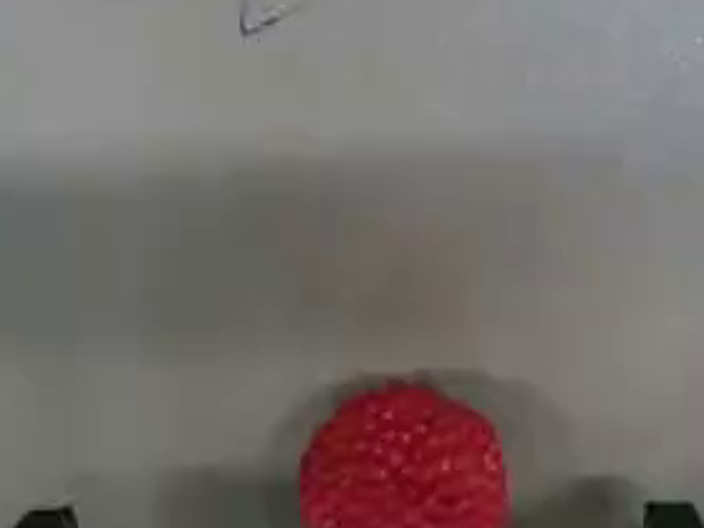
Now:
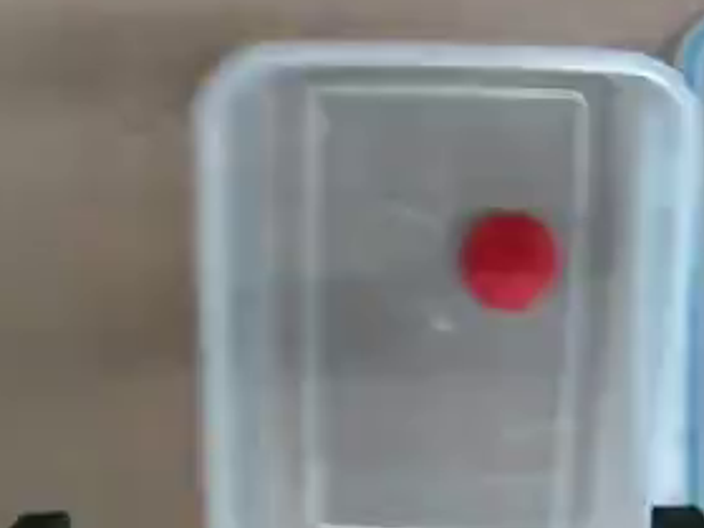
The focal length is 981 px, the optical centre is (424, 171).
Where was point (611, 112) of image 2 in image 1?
out of view
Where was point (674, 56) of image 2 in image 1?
out of view
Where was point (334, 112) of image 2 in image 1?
out of view
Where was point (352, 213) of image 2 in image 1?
out of view
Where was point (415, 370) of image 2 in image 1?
out of view
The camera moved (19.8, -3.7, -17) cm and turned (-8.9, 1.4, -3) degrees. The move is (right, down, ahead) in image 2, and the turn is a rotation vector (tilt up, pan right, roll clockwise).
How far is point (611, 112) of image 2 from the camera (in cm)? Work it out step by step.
Same point in image 1: out of view, so can't triangulate
Depth ≈ 31.2 cm
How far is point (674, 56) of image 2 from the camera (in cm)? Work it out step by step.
Same point in image 1: out of view, so can't triangulate
Depth ≈ 31.0 cm
